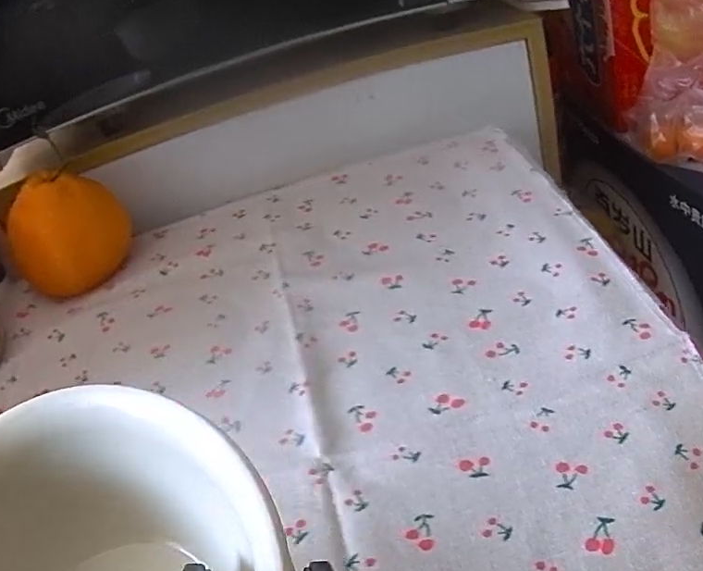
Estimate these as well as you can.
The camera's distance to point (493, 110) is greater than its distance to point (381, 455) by 0.282 metres.
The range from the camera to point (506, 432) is 0.307 metres.
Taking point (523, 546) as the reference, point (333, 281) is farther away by 0.177 metres.
